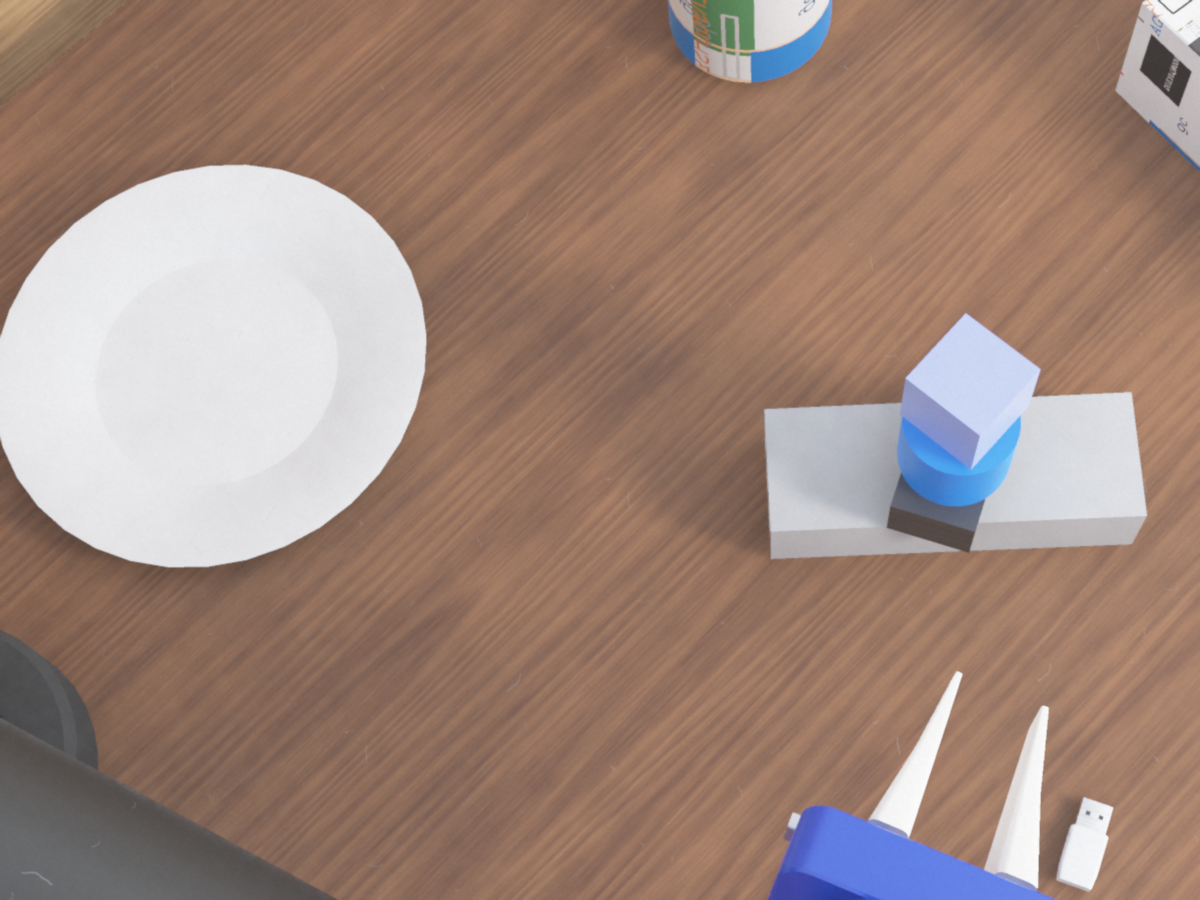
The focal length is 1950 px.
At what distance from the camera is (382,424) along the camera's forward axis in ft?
2.807

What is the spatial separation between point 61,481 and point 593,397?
23.7 centimetres

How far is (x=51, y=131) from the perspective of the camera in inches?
37.09

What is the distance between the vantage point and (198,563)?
836 mm

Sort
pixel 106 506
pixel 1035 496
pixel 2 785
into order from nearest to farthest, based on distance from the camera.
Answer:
pixel 2 785 < pixel 1035 496 < pixel 106 506

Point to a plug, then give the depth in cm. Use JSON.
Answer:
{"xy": [1085, 845], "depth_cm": 77.2}

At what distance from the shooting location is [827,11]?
90.1cm

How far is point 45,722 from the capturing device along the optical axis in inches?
31.38

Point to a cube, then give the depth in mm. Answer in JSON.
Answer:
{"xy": [968, 391], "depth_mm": 713}

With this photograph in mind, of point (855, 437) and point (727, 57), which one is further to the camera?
point (727, 57)

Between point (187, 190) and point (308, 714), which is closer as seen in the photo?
point (308, 714)

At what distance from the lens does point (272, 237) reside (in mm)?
901

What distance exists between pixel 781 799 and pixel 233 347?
0.319 metres

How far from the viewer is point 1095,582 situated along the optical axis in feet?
2.685

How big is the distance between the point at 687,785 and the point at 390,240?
0.280 m

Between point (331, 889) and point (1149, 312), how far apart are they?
0.431m

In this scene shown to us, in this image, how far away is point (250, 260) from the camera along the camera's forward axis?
2.961ft

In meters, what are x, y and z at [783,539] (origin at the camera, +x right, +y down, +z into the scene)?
(0.076, 0.037, 0.810)

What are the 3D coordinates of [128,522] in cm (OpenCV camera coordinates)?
(-20.5, 3.2, 85.0)
